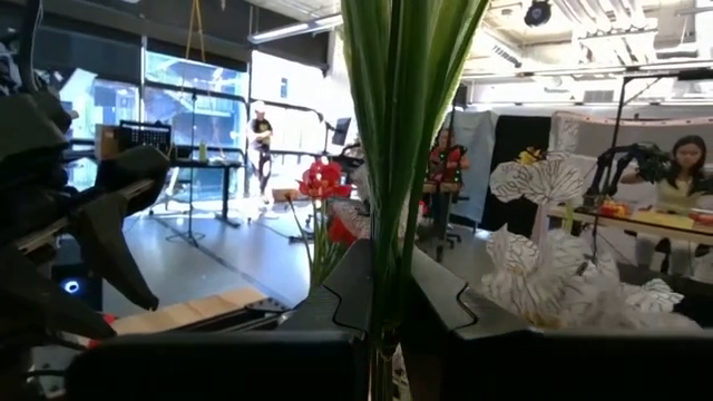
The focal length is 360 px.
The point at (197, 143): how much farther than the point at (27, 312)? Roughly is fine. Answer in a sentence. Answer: It's 13 feet farther away.
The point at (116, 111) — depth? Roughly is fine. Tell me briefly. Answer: Roughly 12 feet from the viewpoint.
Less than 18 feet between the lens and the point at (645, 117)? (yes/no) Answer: yes
